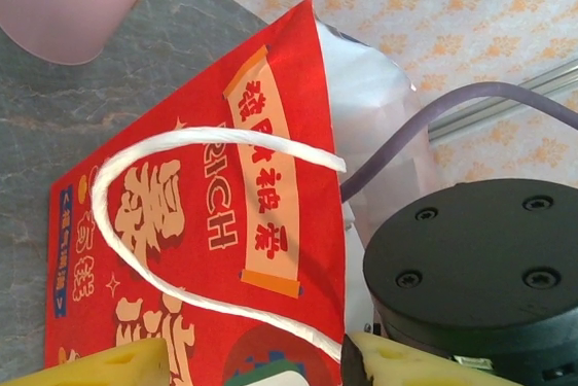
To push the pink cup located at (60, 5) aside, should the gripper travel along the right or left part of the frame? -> Left.
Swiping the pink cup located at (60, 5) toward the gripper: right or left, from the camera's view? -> Right.
